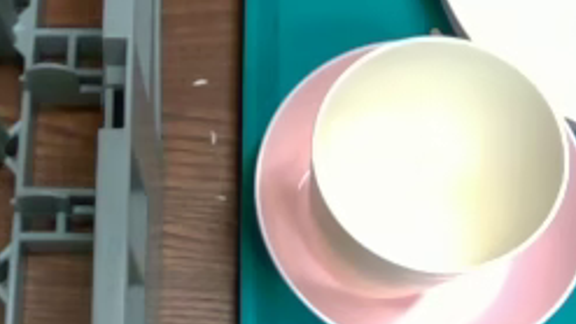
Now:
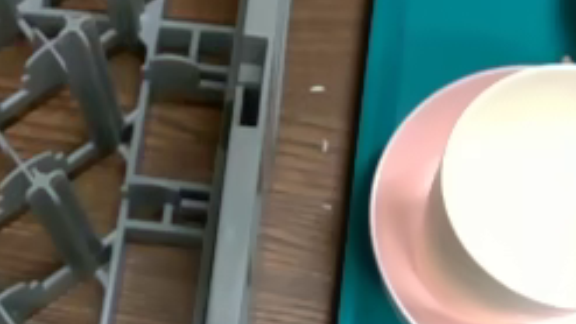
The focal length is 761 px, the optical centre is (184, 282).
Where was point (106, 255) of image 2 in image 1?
[3, 270]
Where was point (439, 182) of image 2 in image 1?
[312, 166]
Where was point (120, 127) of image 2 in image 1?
[3, 140]
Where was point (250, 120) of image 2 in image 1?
[119, 121]
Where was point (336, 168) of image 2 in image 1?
[227, 159]
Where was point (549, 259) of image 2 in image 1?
[423, 228]
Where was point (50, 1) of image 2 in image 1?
out of view
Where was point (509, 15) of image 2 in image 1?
out of view
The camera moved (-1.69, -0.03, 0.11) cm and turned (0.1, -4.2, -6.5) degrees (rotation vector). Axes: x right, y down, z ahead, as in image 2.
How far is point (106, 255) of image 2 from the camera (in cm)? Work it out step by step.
In image 1: (3, 270)
Lens distortion: small
Without the rotation = (3, 270) rotated by (-0.1, 4.2, 6.5) degrees = (63, 255)
Parallax in x = 63 − 106 = -43 px
Pixels from centre = 63 − 184 = -121 px
Depth = (focal length × move right − pixels from centre × move ahead) / parallax = (761 × (-1.69) − (-121) × 0.11) / (-43) = (-1286.09 − (-13.31)) / (-43) = -1272.78 / (-43) = 29.6 cm
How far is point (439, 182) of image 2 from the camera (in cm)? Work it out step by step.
In image 1: (312, 166)
Lens distortion: small
Without the rotation = (312, 166) rotated by (-0.1, 4.2, 6.5) degrees = (383, 184)
Parallax in x = 383 − 439 = -56 px
Pixels from centre = 383 − 184 = 199 px
Depth = (focal length × move right − pixels from centre × move ahead) / parallax = (761 × (-1.69) − 199 × 0.11) / (-56) = (-1286.09 − 21.89) / (-56) = -1307.98 / (-56) = 23.4 cm
